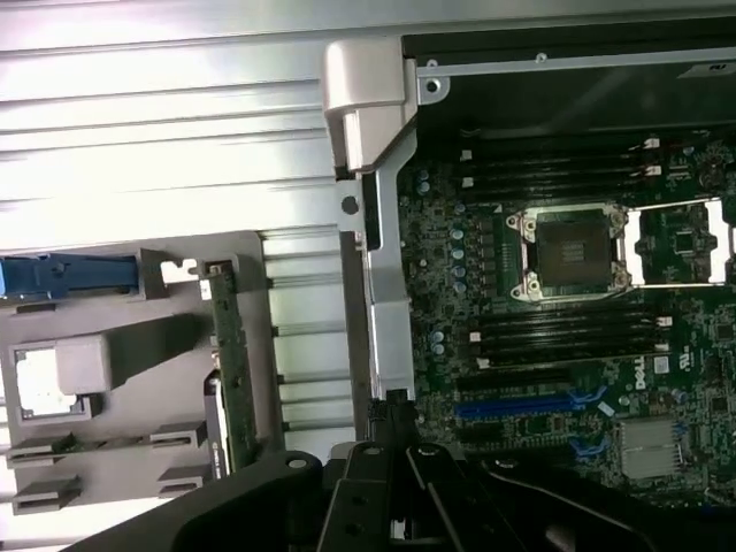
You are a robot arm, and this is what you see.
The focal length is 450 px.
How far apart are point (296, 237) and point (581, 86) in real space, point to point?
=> ~22.6 centimeters
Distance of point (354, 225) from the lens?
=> 21.9 centimeters.
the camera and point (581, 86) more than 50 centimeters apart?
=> no
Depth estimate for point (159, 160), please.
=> Its depth is about 36.6 centimeters.
